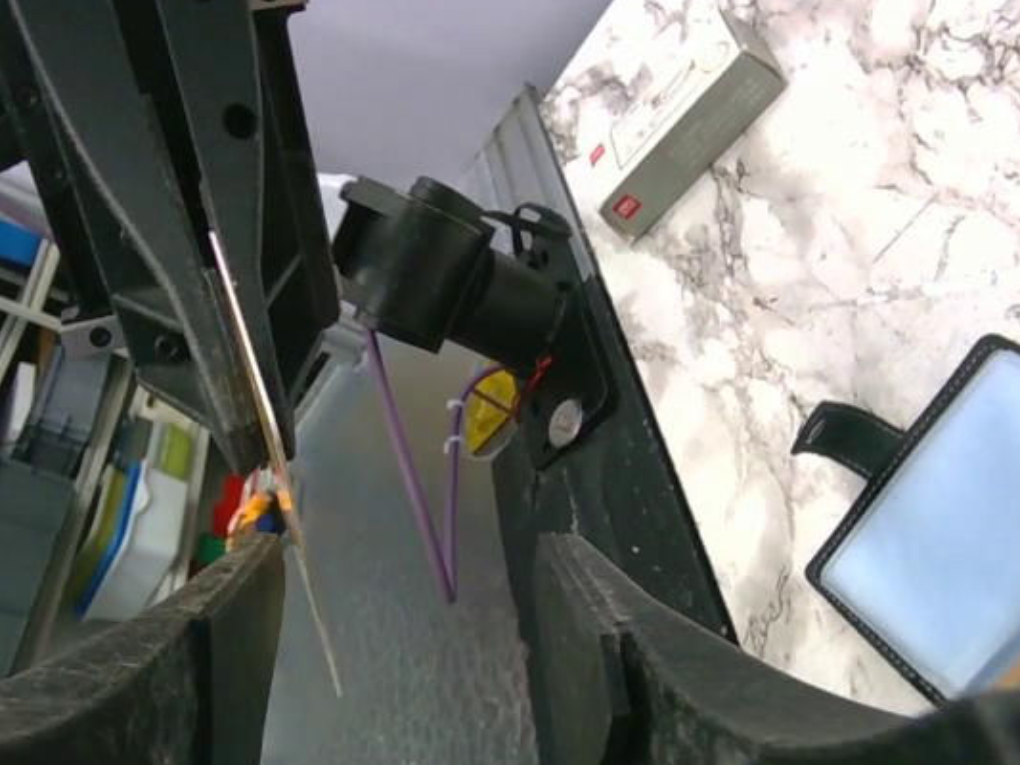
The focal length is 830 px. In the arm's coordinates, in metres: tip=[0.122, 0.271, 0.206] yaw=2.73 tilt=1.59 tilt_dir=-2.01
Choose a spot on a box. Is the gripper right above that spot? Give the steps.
Box: pixel (716, 85)
Spot straight below the gripper: (1002, 756)
Offset right in the image ≈ 0.025 m, ignoring height (the point only appears left of the landing spot because of the viewpoint)
Offset up in the image ≈ 0.318 m
Image right, in the arm's axes = (cos(yaw), sin(yaw)) = (cos(2.73), sin(2.73)) = (-0.916, 0.400)
Image up, in the arm's axes = (-sin(yaw), cos(yaw)) = (-0.400, -0.916)
Move = offset right · image right + offset up · image up = 0.025 · (-0.916, 0.400) + 0.318 · (-0.400, -0.916) = (-0.150, -0.281) m
Target = tip + move = (0.122, 0.271) + (-0.150, -0.281) = (-0.028, -0.010) m
Distance to move = √((-0.150)² + (-0.281)²) = 0.319 m
Lined up (within 0.02 m)? 0.319 ≥ 0.02, so no
